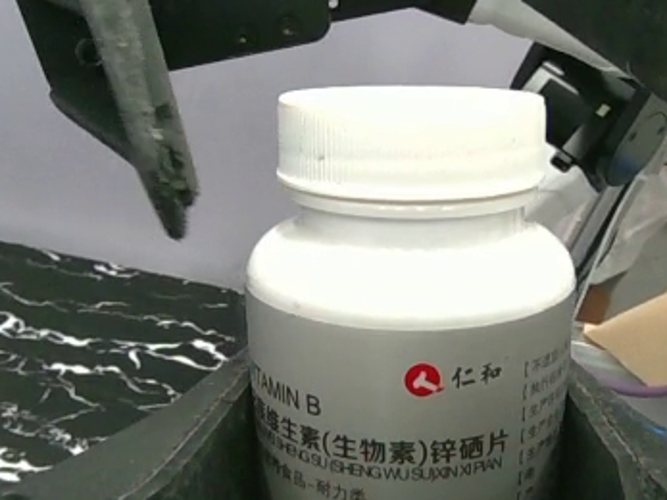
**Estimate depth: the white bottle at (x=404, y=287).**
9.6 centimeters

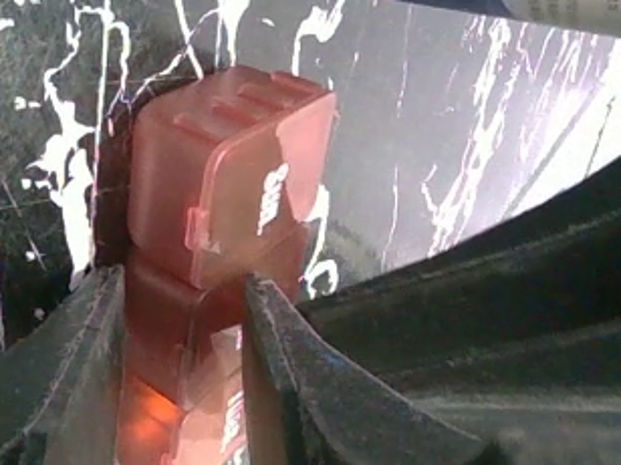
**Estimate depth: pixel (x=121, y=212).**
14.3 centimeters

